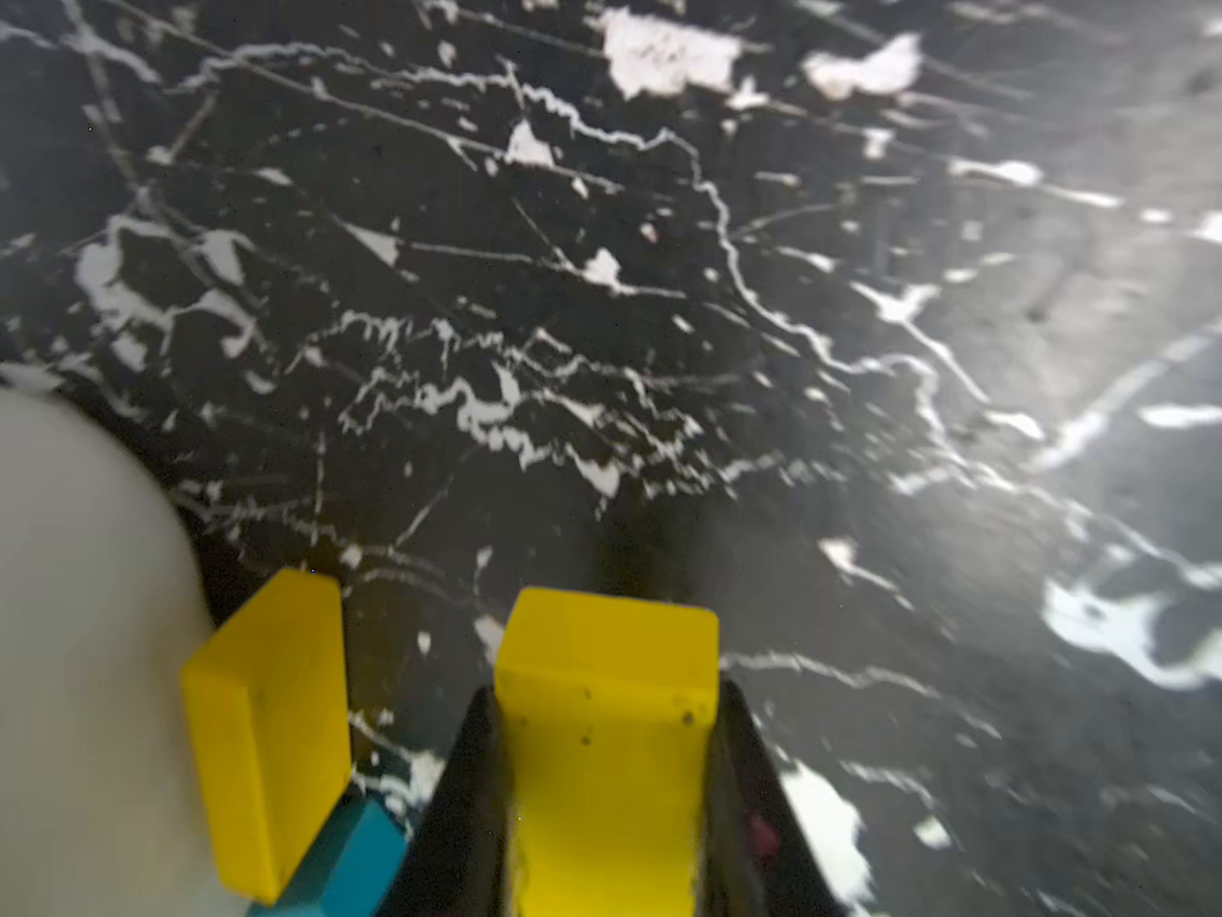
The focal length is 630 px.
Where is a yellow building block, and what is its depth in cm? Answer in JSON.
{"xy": [267, 677], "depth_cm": 11.6}
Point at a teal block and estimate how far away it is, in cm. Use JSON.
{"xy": [348, 867], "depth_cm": 14.4}
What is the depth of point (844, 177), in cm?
9.0
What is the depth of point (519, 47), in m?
0.093
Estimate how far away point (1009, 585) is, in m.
0.105
